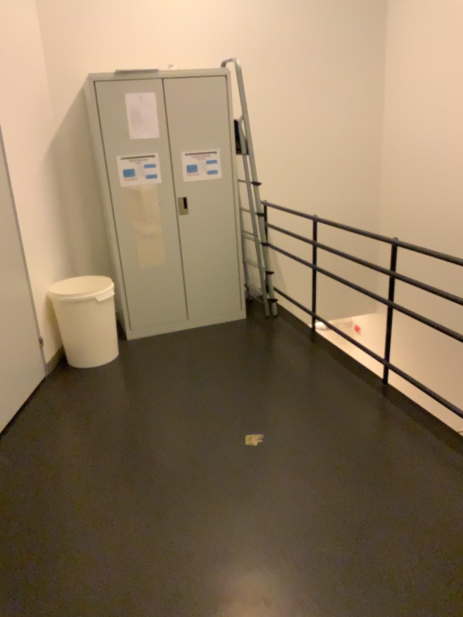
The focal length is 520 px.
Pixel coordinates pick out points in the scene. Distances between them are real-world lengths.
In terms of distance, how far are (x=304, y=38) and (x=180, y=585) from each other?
4.15 meters

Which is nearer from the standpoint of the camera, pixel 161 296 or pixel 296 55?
pixel 161 296

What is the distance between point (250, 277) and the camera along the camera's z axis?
14.0 feet

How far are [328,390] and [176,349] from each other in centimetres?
123

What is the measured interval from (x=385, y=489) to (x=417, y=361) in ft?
8.21

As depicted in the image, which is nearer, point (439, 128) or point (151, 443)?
point (151, 443)

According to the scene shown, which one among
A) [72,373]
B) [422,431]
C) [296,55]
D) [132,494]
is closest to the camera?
[132,494]

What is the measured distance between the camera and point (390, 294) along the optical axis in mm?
2930

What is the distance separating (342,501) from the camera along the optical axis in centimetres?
218

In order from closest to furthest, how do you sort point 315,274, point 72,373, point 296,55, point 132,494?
point 132,494 → point 72,373 → point 315,274 → point 296,55

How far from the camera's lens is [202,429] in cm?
277

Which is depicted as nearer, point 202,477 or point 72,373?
point 202,477

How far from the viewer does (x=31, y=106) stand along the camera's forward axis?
3.44 metres

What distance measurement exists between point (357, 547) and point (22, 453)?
5.63ft

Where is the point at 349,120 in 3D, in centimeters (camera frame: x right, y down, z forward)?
(108, -164, 467)

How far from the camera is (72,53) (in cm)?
380

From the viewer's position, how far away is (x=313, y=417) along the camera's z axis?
9.25 ft

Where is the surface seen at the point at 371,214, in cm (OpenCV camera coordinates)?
(135, -84, 497)

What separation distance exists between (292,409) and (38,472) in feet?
4.44

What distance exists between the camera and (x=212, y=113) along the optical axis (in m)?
3.77

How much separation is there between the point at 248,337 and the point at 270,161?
1.63m

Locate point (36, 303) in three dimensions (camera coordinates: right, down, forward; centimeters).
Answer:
(-127, 1, 337)

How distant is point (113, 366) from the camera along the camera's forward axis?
11.9 ft
